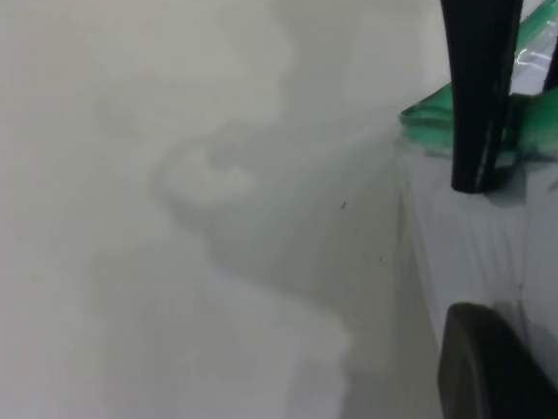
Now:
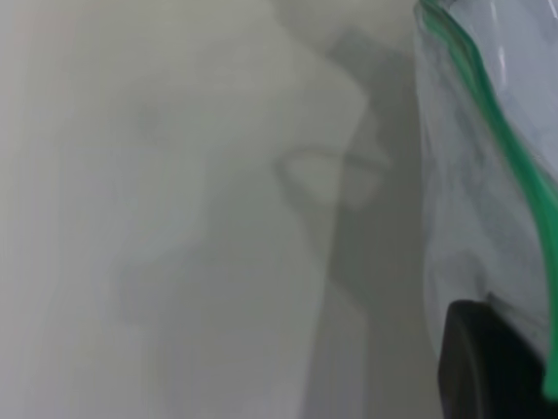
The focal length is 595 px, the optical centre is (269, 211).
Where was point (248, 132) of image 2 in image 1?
[152, 279]
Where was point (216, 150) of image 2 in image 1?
[117, 310]
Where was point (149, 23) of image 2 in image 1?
[23, 163]
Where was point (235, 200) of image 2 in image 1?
[146, 371]
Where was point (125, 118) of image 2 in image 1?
[7, 289]
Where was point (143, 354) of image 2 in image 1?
out of view
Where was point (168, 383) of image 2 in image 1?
out of view
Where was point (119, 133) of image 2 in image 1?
[2, 311]
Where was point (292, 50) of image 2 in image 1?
[190, 165]
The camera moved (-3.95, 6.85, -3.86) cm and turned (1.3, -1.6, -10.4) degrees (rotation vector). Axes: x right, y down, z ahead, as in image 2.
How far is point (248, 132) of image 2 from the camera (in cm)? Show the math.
Match in image 1: (152, 279)
Lens distortion: small
With the camera's turn undone = (152, 279) rotated by (-1.3, 1.6, 10.4) degrees = (157, 272)
Disparity in y = 272 - 132 = 140 px
Pixels from centre = 272 - 211 = 61 px
Depth = (focal length * move down - pixels from centre * move ahead) / disparity = (595 * 6.85 - 61 * (-3.86)) / 140 = (4075.75 - (-235.46)) / 140 = 4311.21 / 140 = 30.8 cm
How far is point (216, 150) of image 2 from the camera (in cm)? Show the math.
Match in image 1: (117, 310)
Lens distortion: small
With the camera's turn undone = (117, 310) rotated by (-1.3, 1.6, 10.4) degrees = (118, 296)
Disparity in y = 296 - 150 = 146 px
Pixels from centre = 296 - 211 = 85 px
Depth = (focal length * move down - pixels from centre * move ahead) / disparity = (595 * 6.85 - 85 * (-3.86)) / 146 = (4075.75 - (-328.1)) / 146 = 4403.85 / 146 = 30.2 cm
